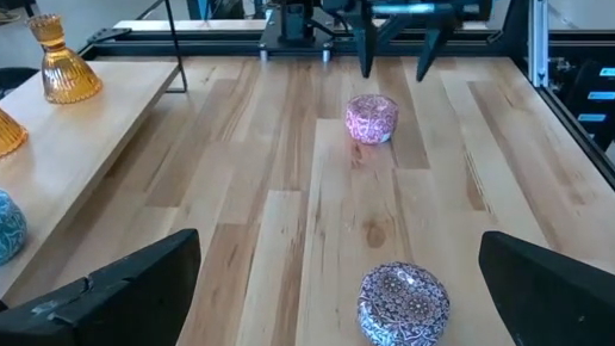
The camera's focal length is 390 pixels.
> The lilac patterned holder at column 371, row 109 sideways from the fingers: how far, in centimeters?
right: 6.6
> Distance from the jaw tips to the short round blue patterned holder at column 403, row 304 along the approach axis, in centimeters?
12.4
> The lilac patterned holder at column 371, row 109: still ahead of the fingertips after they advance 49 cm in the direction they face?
nope
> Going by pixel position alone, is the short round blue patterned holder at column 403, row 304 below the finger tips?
yep
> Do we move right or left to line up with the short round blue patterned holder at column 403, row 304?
right
